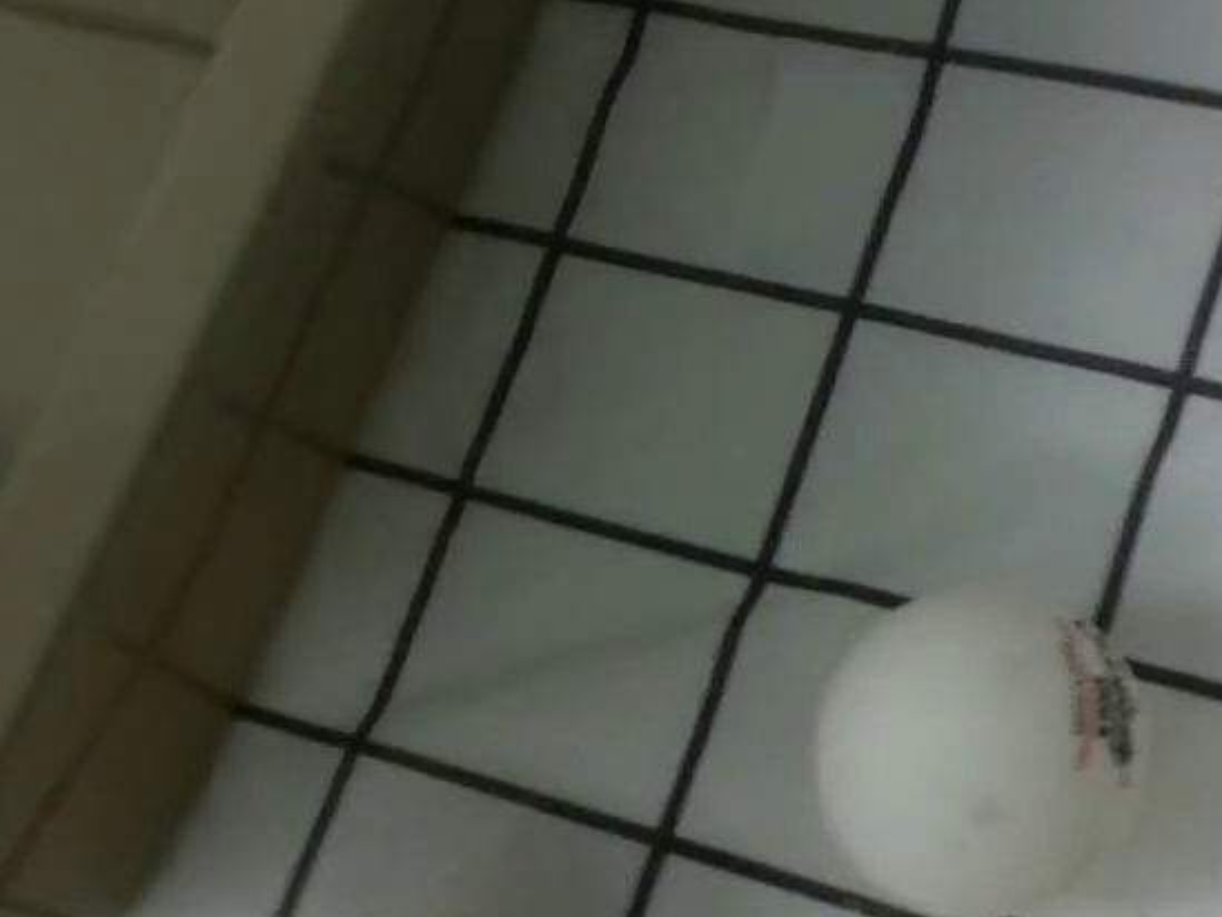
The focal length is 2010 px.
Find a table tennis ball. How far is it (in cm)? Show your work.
Location: (980, 713)
Edges: (846, 851), (1103, 648)
Size in the image = sqrt((1103 - 846)**2 + (851 - 648)**2) = 328 px
Actual size ~ 3.8 cm
Distance = focal length * actual size / size in the image = 2010 * 3.8 / 328 = 23.3 cm
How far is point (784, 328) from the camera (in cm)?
28.6
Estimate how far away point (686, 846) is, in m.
0.27
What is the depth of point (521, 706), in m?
0.28
